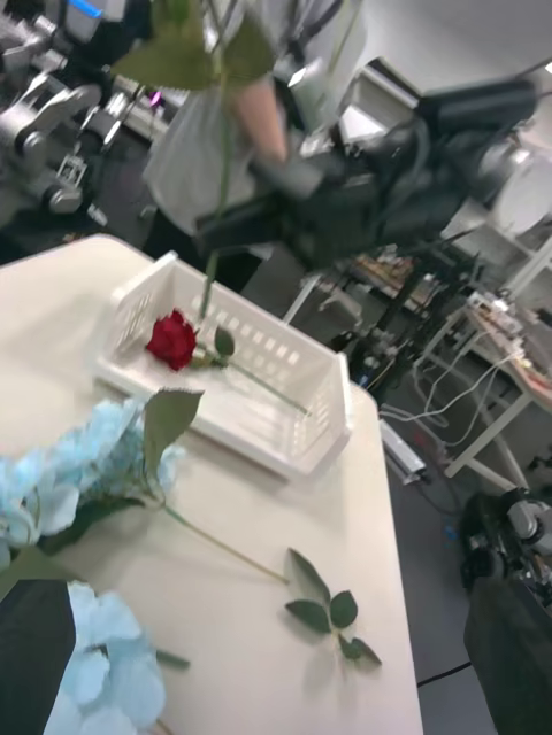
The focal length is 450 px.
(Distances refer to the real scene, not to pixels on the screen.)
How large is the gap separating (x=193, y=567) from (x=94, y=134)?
1940 millimetres

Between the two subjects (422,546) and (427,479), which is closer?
(422,546)

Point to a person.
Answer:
(188,163)

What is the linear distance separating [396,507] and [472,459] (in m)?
0.793

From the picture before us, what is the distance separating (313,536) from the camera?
58.8cm

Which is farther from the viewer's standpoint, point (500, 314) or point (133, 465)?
point (500, 314)

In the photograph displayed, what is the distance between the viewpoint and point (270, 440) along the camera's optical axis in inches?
27.49

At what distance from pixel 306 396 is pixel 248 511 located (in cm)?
31.3

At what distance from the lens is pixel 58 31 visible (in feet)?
6.140

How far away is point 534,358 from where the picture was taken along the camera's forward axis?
296.2 cm

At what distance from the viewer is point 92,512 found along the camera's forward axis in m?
0.414

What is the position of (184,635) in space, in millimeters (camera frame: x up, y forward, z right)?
(-240, 400, -79)

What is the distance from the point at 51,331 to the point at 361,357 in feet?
2.644

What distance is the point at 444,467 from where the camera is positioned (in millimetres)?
2749

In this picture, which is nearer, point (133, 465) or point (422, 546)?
point (133, 465)

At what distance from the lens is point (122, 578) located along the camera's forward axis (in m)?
0.411

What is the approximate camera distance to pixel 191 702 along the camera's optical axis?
0.360 meters

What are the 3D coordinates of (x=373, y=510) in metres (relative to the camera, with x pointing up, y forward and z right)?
(-0.225, 0.707, 0.157)
